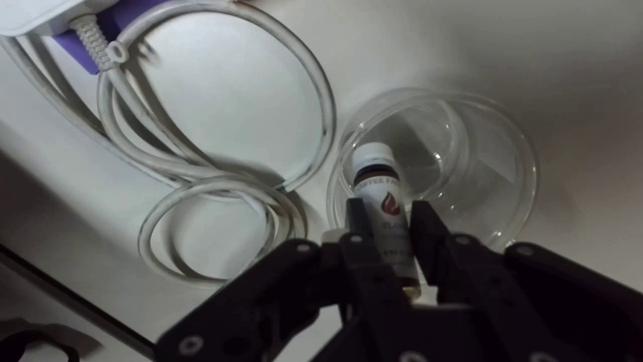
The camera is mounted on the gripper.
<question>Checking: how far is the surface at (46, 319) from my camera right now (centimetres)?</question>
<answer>From the lens, the surface at (46, 319) is about 31.0 centimetres away.</answer>
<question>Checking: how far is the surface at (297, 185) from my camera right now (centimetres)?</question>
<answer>From the lens, the surface at (297, 185) is about 27.1 centimetres away.</answer>
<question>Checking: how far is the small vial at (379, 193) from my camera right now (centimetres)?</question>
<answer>From the lens, the small vial at (379, 193) is about 17.5 centimetres away.</answer>
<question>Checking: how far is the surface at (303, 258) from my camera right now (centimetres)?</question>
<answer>From the lens, the surface at (303, 258) is about 11.4 centimetres away.</answer>
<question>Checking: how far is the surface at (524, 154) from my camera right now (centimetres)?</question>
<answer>From the lens, the surface at (524, 154) is about 27.6 centimetres away.</answer>
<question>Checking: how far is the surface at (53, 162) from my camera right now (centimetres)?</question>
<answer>From the lens, the surface at (53, 162) is about 26.0 centimetres away.</answer>
